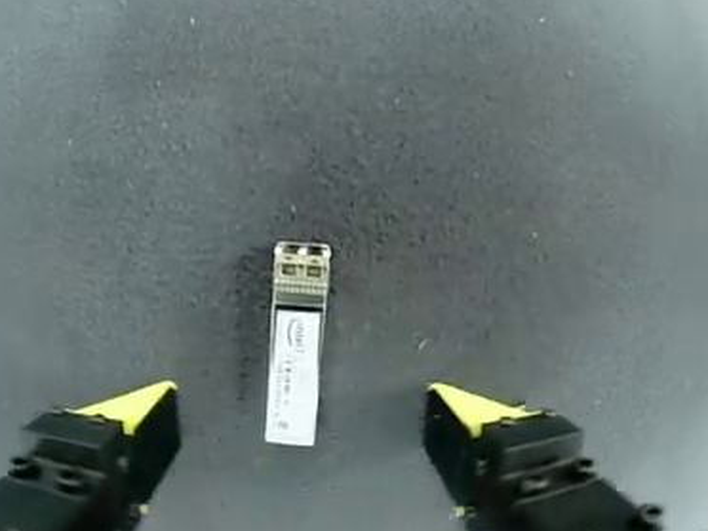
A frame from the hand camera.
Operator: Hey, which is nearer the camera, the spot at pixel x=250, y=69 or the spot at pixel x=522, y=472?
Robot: the spot at pixel x=522, y=472
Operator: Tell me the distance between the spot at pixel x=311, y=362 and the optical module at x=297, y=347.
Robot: ~0.5 cm
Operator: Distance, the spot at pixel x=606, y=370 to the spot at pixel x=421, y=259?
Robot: ~8.0 cm
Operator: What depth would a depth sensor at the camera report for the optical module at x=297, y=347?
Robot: ~9.9 cm
